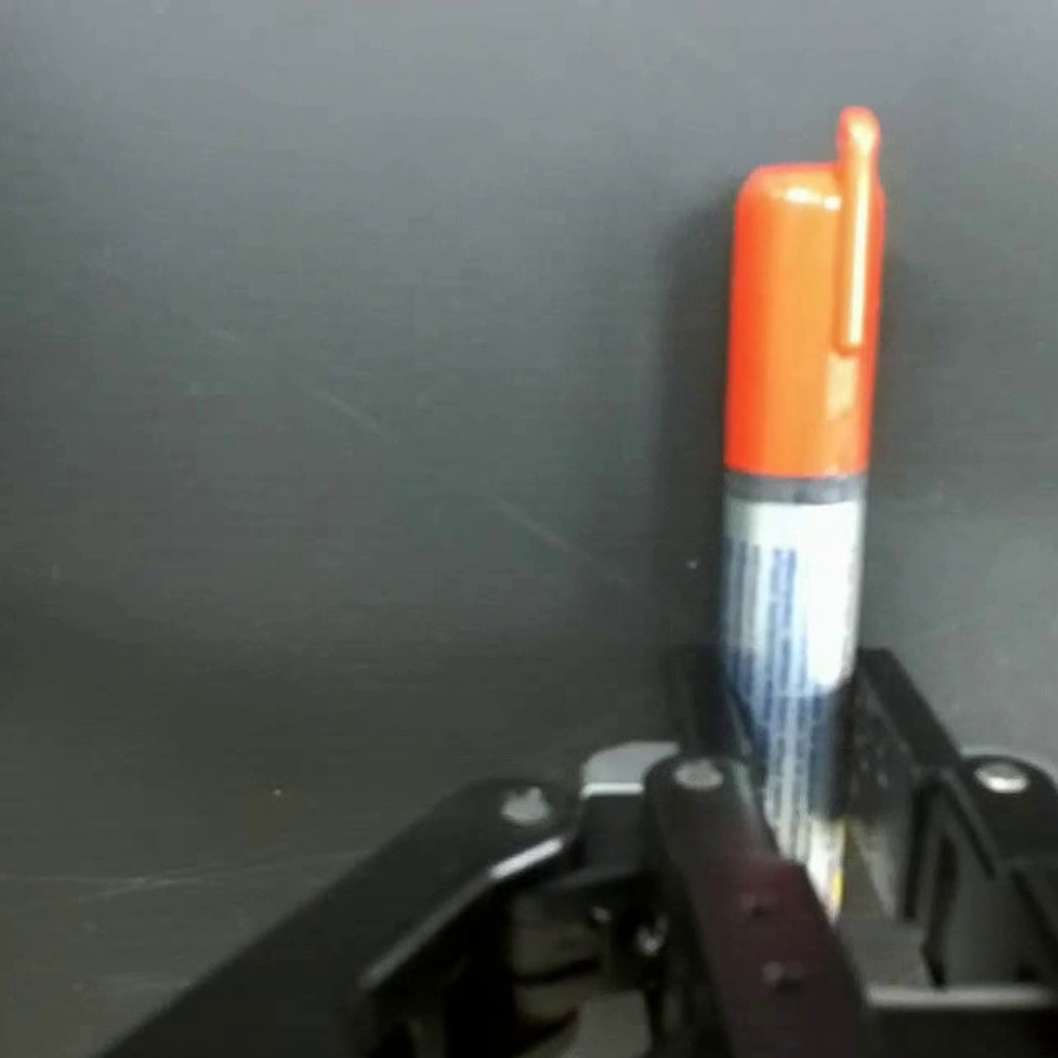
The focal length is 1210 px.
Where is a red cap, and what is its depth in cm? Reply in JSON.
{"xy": [809, 219], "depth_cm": 14.0}
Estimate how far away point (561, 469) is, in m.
0.173
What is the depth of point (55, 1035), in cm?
20.2
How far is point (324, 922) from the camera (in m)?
0.103
